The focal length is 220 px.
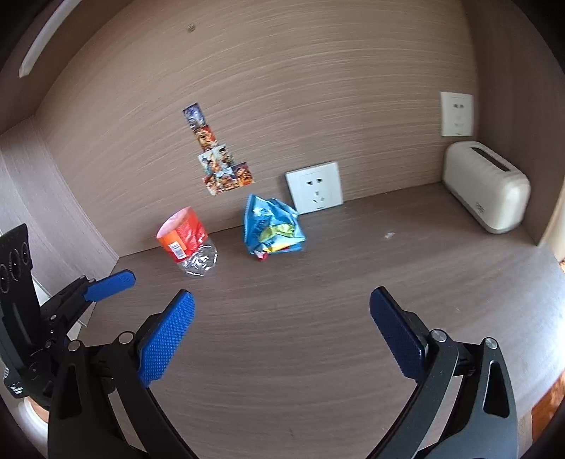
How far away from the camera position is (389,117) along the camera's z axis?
27.9 centimetres

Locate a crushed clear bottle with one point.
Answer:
[187,242]

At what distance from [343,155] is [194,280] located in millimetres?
326

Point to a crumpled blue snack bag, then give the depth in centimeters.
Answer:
(272,228), 30.3 centimeters

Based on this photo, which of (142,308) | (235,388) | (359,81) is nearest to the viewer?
(235,388)

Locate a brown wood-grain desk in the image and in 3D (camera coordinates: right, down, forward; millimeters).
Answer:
(317, 335), at (41, 117, 221)

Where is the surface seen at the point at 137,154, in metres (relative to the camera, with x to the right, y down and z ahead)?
(-0.260, -0.141, 0.310)

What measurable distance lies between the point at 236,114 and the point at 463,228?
0.395m

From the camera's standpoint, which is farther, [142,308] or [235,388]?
[142,308]

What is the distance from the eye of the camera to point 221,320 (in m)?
0.270

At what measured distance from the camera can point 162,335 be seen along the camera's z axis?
73mm

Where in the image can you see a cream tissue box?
(485, 187)

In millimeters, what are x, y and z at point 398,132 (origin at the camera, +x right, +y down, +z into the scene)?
(192, -165, 294)

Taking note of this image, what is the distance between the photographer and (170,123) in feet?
0.928

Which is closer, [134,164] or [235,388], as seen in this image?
[235,388]

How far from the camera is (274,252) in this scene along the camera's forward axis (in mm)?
337

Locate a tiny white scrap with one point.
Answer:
(389, 236)

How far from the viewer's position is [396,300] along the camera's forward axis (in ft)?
0.727

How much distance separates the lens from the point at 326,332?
22.1 cm

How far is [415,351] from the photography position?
60 mm

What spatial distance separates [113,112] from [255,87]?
10.22 inches

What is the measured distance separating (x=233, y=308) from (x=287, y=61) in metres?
0.353
